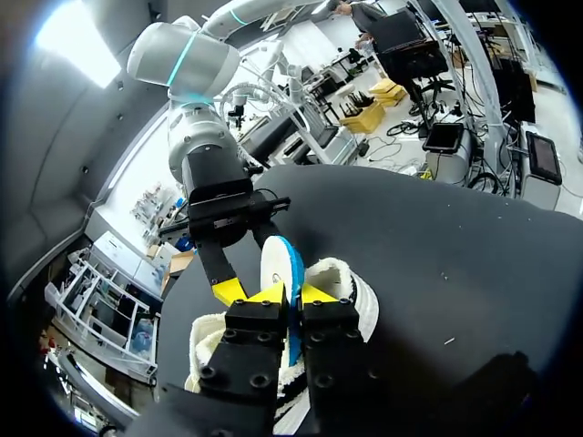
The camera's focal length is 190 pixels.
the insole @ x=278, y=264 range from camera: 11.5 cm
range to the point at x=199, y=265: 50.7 cm
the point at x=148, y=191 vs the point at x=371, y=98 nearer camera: the point at x=371, y=98
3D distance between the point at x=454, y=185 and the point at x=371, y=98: 228.1 cm
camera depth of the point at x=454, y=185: 15.3 cm
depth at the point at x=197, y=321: 11.5 cm
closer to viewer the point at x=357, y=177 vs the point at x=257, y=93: the point at x=357, y=177
